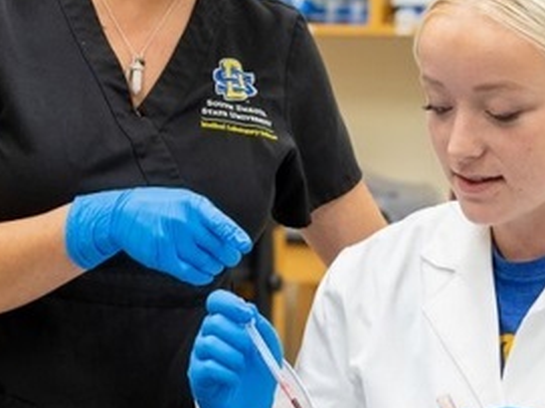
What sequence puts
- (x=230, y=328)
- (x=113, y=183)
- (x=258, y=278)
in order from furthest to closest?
(x=258, y=278), (x=113, y=183), (x=230, y=328)

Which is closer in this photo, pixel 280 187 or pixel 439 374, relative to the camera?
pixel 439 374

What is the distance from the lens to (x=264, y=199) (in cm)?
230

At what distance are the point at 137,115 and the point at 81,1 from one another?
0.46 ft

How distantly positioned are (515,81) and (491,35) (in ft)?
0.16

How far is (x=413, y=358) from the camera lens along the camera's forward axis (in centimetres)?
203

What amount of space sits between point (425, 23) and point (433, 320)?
30 centimetres

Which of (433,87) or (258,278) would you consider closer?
(433,87)

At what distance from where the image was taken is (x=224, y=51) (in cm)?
229

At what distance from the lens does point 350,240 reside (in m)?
2.45

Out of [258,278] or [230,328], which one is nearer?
[230,328]

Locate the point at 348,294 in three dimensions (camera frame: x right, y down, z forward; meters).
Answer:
(0.08, 0.09, 2.13)

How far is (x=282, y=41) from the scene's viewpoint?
2.35 m

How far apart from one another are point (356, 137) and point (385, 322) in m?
4.32

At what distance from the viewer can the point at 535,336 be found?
198cm

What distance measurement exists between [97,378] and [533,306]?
20.3 inches

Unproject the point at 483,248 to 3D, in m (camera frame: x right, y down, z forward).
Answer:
(0.21, 0.04, 2.07)

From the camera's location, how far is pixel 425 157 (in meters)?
6.30

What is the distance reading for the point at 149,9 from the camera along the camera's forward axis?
7.40 ft

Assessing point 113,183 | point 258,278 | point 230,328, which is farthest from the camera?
point 258,278

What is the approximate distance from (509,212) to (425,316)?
0.16 metres

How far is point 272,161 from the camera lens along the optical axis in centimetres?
230

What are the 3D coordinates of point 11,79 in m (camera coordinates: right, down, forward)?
(-0.27, -0.13, 2.15)
